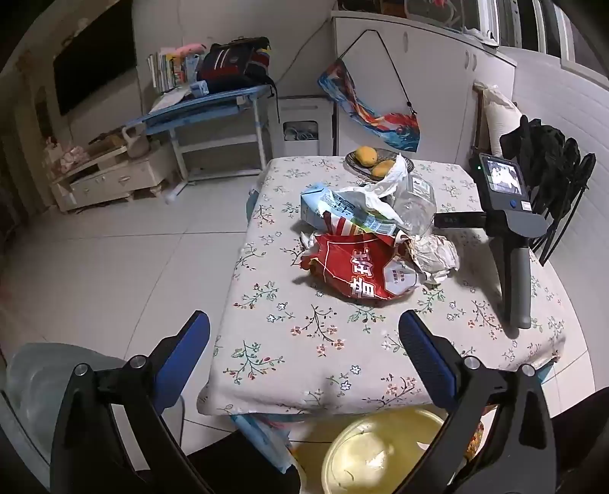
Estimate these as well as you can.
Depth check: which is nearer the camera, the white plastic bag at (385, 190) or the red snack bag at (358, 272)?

The red snack bag.

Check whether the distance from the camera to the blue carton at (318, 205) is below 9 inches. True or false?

False.

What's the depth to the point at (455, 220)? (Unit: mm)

260 millimetres.

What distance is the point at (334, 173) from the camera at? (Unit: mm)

465 millimetres.

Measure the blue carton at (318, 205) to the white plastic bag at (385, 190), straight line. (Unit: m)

0.120 metres.

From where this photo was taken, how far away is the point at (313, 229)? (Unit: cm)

33.9 centimetres.

